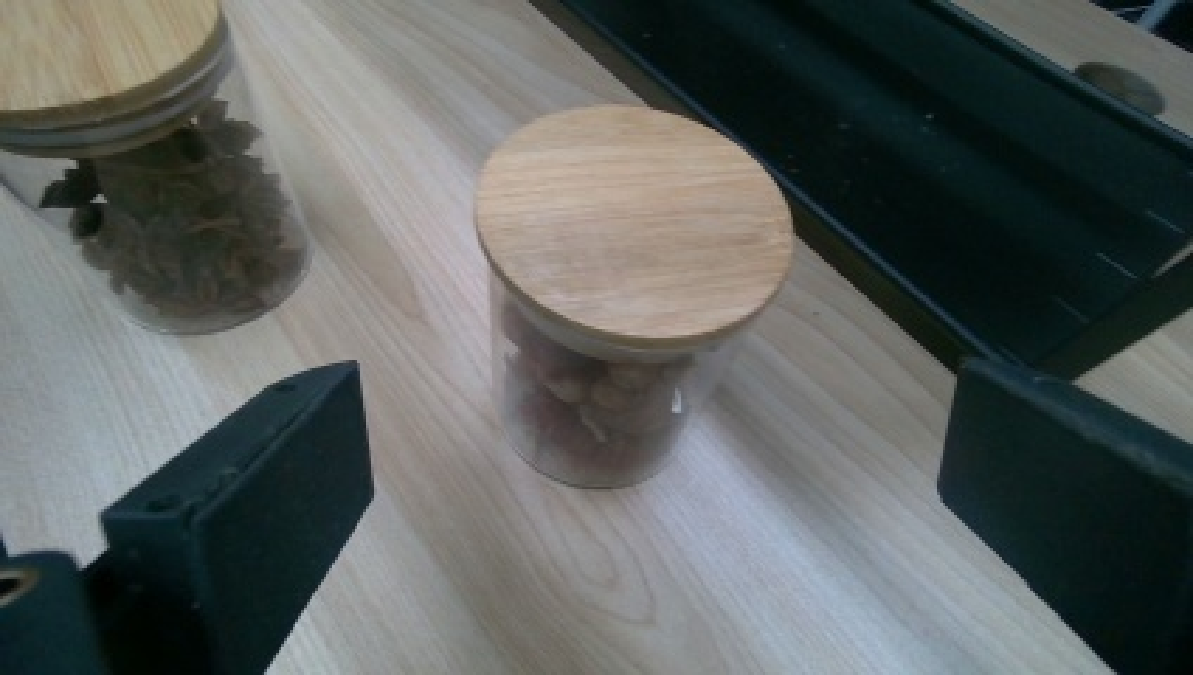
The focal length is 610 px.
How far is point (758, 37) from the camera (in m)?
0.30
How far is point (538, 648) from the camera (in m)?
0.16
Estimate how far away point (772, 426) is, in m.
0.20
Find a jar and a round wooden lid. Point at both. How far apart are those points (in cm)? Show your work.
Jar: at (634, 232), depth ≈ 12.5 cm
Round wooden lid: at (97, 57), depth ≈ 13.3 cm
Difference across the image ≈ 12.3 cm
Depth difference = 13.3 - 12.5 = 0.8 cm
Distance = √(difference across the image² + depth difference²) = √(12.3² + 0.8²) = 12.3 cm
